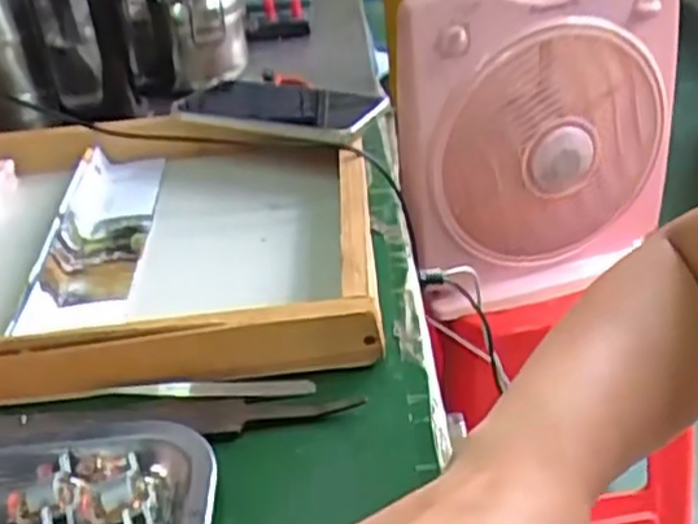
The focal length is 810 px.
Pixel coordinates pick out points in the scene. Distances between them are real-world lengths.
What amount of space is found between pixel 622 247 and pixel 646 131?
153mm

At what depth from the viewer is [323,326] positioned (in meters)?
0.416

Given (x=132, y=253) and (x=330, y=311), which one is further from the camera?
(x=132, y=253)

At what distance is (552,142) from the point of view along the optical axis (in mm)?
860

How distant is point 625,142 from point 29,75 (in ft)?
2.119

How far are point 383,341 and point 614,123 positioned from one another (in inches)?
21.29

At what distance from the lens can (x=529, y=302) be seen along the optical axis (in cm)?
97.6

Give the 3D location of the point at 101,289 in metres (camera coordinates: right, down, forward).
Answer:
(-0.158, 0.018, 0.518)

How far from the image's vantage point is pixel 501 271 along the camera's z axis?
0.950m

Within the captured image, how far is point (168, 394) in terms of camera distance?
41.6cm

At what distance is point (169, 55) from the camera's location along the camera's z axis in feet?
2.917

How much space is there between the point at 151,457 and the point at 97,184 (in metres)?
0.313

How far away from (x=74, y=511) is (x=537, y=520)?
22.6 cm

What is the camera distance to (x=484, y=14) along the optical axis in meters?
0.794

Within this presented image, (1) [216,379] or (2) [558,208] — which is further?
(2) [558,208]

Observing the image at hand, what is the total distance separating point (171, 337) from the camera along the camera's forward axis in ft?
1.361

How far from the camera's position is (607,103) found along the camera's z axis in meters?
0.859

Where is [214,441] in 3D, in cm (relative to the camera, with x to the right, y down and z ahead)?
(-6.4, 8.6, 39.0)

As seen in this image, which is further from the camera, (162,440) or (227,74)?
(227,74)

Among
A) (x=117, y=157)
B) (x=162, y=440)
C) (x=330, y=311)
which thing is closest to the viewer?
(x=162, y=440)

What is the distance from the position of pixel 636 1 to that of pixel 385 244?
1.553ft

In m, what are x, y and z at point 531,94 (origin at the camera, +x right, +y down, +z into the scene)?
(0.189, -0.174, 0.835)

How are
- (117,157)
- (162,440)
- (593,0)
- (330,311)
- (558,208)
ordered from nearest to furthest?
(162,440), (330,311), (117,157), (593,0), (558,208)
